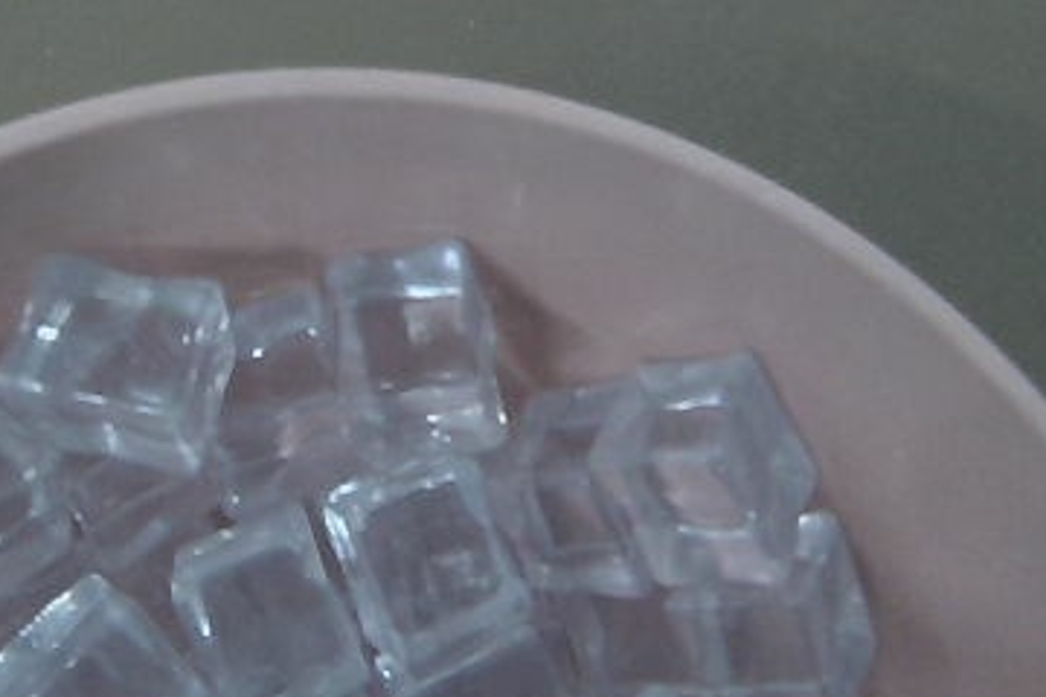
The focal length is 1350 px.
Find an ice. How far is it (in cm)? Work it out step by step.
Position in the image: (114, 358)
Opposite edges: (11, 337), (224, 383)
Size in pixels = √((224 - 11)² + (383 - 337)²) = 218 px
Real size ≈ 2.8 cm
Distance from the camera = focal length · real size / size in pixels = 1350 · 2.8 / 218 = 17.3 cm
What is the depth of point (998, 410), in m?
0.163
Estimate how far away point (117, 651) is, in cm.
17.6
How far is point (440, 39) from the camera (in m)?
0.264
